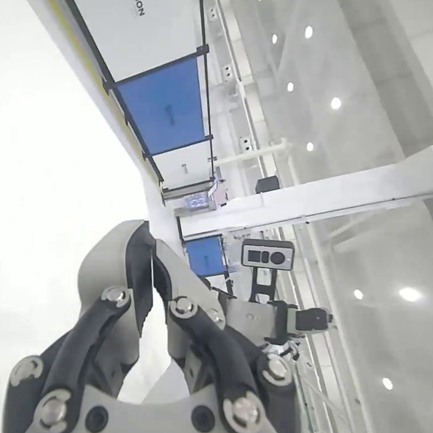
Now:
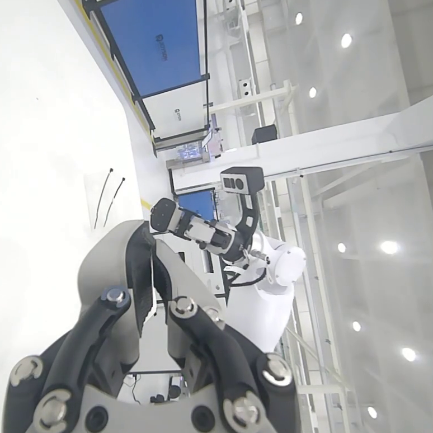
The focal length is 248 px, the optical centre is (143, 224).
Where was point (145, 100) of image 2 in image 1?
[155, 157]
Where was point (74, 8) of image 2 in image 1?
[96, 86]
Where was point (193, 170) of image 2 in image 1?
[200, 218]
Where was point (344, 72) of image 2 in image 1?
[337, 129]
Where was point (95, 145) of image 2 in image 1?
[121, 208]
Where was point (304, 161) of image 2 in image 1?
[308, 209]
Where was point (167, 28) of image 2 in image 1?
[174, 99]
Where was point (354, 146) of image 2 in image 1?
[356, 195]
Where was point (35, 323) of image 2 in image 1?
hidden
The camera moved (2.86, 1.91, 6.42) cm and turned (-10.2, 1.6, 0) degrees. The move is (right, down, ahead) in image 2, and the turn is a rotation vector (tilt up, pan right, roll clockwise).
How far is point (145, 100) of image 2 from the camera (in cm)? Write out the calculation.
In image 1: (155, 157)
Lens distortion: small
With the camera's turn undone = (155, 157) rotated by (10.2, -1.6, 0) degrees = (149, 107)
Shift in y = 107 - 100 = 7 px, too small to triangulate
Depth ≈ 252.6 cm
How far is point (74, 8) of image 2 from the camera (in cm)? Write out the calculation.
In image 1: (96, 86)
Lens distortion: small
With the camera's turn undone = (96, 86) rotated by (10.2, -1.6, 0) degrees = (82, 20)
Shift in y = 20 - 8 = 12 px
Pixels from centre = 20 - 224 = -204 px
Depth = (focal length * move down - pixels from centre * move ahead) / shift = (248 * 1.91 - (-204) * 6.42) / 12 = (473.68 - (-1309.68)) / 12 = 1783.36 / 12 = 148.6 cm
